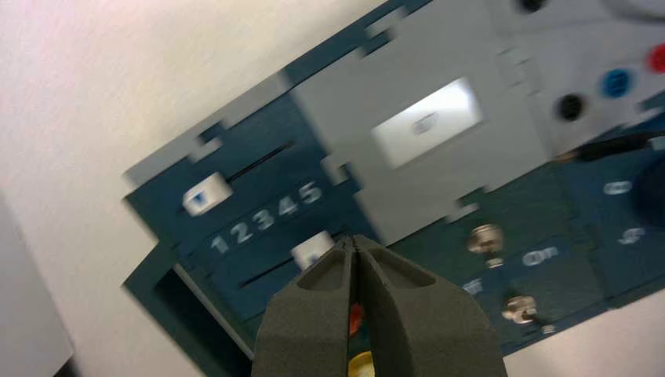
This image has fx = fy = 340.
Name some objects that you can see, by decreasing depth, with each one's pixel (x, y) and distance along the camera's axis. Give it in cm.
1. metal toggle switch: [521, 310]; 20.2 cm
2. metal toggle switch: [487, 240]; 18.9 cm
3. blue gray task board: [431, 132]; 17.4 cm
4. black round socket: [569, 107]; 16.8 cm
5. blue round socket: [616, 83]; 16.5 cm
6. black probe: [592, 151]; 15.5 cm

